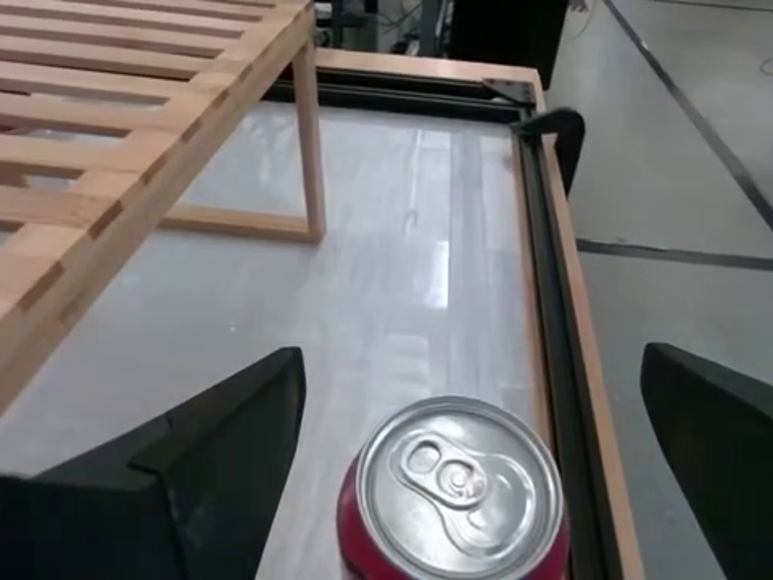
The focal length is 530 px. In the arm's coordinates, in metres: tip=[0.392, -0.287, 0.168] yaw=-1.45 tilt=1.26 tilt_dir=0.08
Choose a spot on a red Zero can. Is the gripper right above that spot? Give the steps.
Red Zero can: at (451, 505)
Going straight down, the gripper lands at: (438, 504)
Error right in the picture ≈ 0.004 m
Error up in the picture ≈ 0.000 m
Picture right, in the arm's axes = (cos(yaw), sin(yaw)) = (cos(-1.45), sin(-1.45)) = (0.121, -0.993)
Picture up, in the arm's axes = (-sin(yaw), cos(yaw)) = (0.993, 0.121)
Move = error right × picture right + error up × picture up = 0.004 × (0.121, -0.993) + 0.000 × (0.993, 0.121) = (0.000, -0.004) m
New position = tip + move = (0.392, -0.287) + (0.000, -0.004) = (0.392, -0.291) m
Length of the move = √(0.000² + (-0.004)²) = 0.004 m
Lined up (within 0.02 m)? 0.004 < 0.02, so yes
